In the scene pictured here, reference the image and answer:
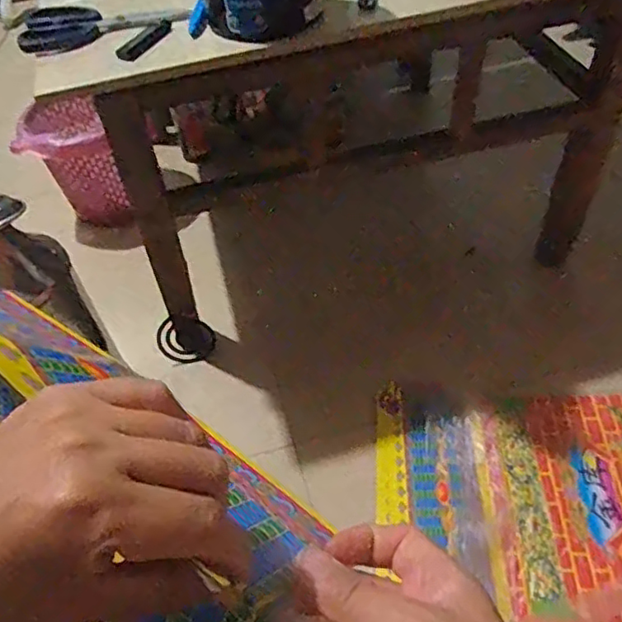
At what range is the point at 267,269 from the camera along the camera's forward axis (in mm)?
1076

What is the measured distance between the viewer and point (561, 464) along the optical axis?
2.826 ft

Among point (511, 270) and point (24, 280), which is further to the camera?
point (511, 270)

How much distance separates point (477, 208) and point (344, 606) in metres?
0.87

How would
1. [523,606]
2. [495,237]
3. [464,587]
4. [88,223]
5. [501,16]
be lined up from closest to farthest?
[464,587] → [523,606] → [501,16] → [495,237] → [88,223]

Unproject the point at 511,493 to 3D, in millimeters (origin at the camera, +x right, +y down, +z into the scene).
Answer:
(277, 253, 834)

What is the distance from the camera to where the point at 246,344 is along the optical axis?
1050 mm

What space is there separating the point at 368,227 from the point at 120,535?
888 mm

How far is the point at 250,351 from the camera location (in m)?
1.04

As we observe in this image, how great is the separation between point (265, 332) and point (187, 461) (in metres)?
0.84

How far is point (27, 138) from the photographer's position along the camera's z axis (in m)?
1.12

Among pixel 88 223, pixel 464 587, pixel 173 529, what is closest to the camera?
pixel 173 529

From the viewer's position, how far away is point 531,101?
0.92 meters

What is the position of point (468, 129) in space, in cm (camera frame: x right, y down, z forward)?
(24.6, -28.5, 94.3)

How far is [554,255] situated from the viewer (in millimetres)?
1038

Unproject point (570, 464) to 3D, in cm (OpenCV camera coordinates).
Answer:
(37.0, 21.9, 86.0)

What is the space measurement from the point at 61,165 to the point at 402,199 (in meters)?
0.66

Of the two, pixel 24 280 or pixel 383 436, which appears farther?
pixel 383 436

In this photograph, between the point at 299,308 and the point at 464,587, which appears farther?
the point at 299,308

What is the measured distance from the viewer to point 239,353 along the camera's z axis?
1.05 meters

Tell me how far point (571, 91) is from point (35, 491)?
93.4 centimetres

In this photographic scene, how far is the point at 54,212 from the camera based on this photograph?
1564mm

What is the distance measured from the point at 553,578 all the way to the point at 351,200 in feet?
2.12
